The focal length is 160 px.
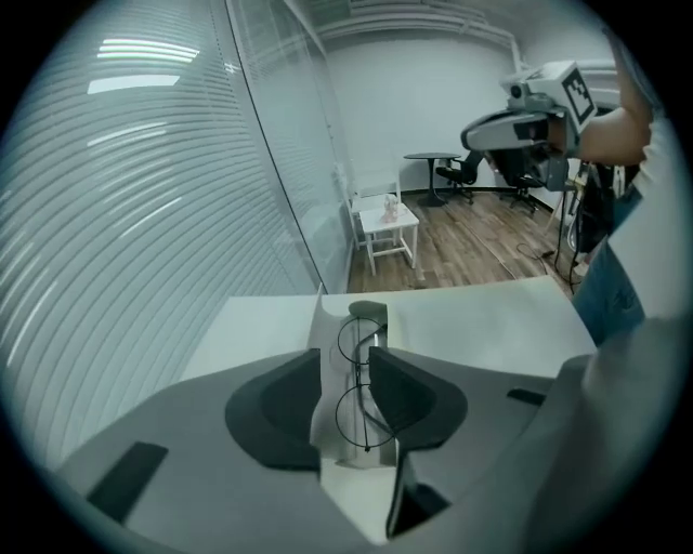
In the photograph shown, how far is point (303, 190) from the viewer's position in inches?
28.69

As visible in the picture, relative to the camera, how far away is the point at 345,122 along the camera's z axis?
1973 millimetres

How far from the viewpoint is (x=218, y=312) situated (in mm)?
305

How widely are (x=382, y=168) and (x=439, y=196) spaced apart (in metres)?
1.864

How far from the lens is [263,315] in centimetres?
24.5

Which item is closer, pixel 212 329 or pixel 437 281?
pixel 212 329

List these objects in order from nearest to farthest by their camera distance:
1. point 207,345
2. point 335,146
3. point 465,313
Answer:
point 465,313 < point 207,345 < point 335,146

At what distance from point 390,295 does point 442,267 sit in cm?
127.2

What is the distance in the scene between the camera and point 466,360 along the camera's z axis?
13.4cm

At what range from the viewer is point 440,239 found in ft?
5.034

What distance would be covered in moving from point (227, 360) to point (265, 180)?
547mm

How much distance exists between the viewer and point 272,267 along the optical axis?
0.518m

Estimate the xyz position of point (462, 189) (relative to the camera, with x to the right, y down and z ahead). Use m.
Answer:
(2.007, -1.435, 2.249)

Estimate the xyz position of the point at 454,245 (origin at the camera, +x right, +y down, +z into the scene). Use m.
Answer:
(1.071, -0.282, 1.419)

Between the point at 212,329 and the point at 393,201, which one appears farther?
the point at 393,201

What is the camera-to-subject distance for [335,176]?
1297mm

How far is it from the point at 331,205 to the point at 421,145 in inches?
87.49

